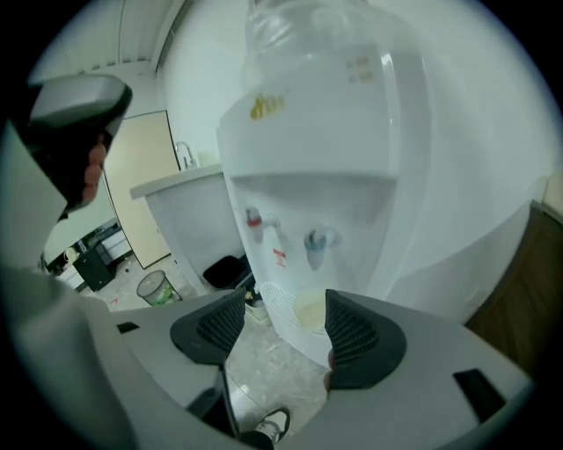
measured depth of the dispenser seen at (309, 149): 116 mm
farther from camera (point (232, 234) vs point (223, 138)): Point (232, 234)
distance camera to point (308, 121): 102 mm
range offset point (223, 254) behind point (286, 258): 495 mm
point (296, 243) distance from viewpoint: 223 mm
point (286, 107) depth from viewpoint: 106 mm
